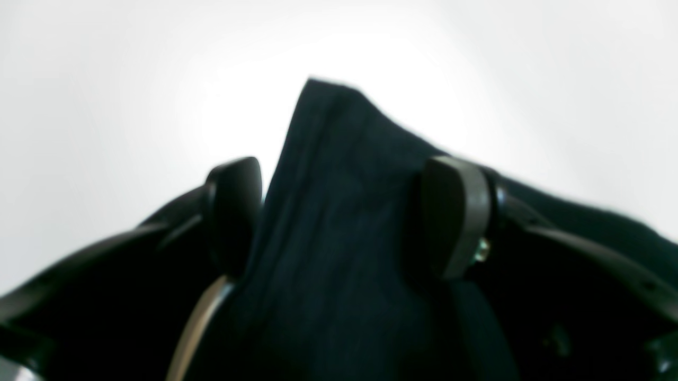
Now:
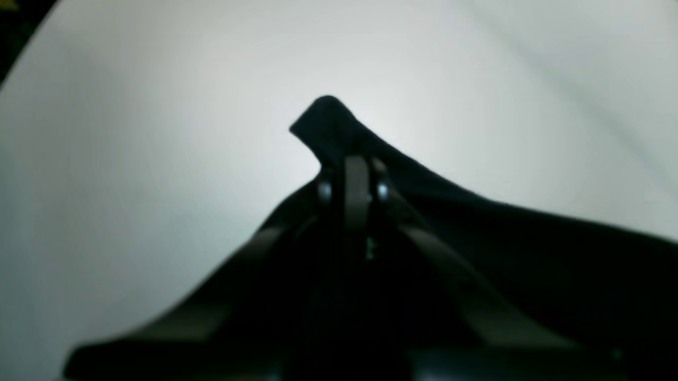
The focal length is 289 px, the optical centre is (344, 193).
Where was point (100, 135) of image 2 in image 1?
out of view
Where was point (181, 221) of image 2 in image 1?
out of view
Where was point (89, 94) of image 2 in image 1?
out of view
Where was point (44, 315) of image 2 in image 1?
out of view
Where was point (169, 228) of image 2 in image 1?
out of view
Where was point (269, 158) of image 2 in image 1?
out of view
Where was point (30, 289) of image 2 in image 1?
out of view
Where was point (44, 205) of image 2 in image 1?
out of view
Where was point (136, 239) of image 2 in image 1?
out of view
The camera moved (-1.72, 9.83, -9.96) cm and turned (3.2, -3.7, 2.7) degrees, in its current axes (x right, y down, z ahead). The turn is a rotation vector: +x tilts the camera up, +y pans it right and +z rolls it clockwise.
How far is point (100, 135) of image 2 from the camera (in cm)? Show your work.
Same point in image 1: out of view, so can't triangulate
Depth ~ 19.6 cm
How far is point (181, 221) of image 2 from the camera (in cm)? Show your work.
Same point in image 1: out of view, so can't triangulate
Depth ~ 17.9 cm
